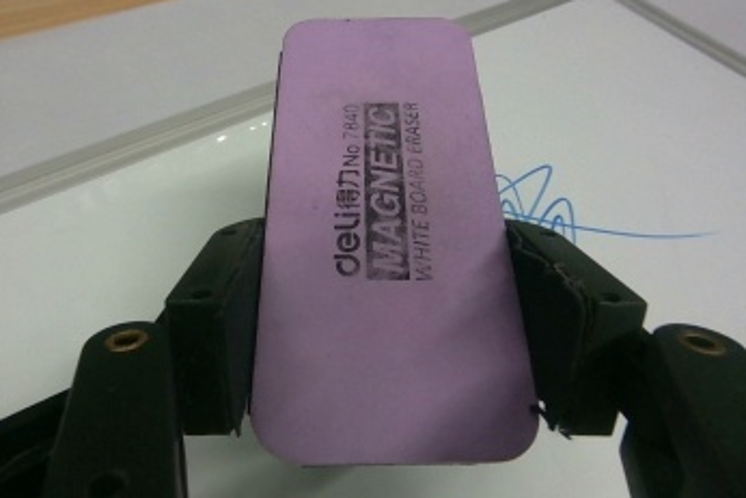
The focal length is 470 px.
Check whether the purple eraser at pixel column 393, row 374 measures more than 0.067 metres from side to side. No
